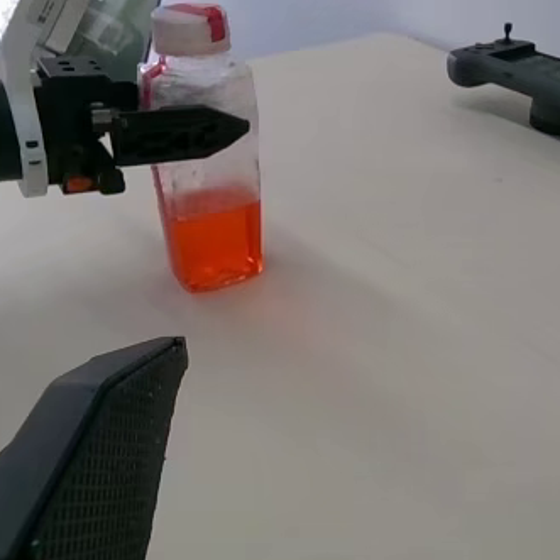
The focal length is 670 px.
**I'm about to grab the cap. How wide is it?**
3.8 cm

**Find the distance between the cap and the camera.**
33.7 cm

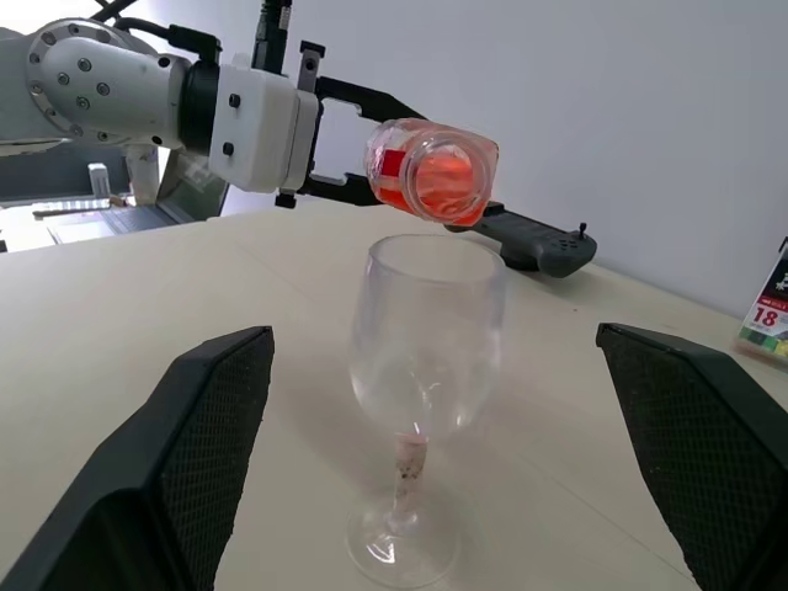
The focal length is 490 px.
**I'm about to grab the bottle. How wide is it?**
4.4 cm

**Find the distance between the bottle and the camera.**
22.9 cm

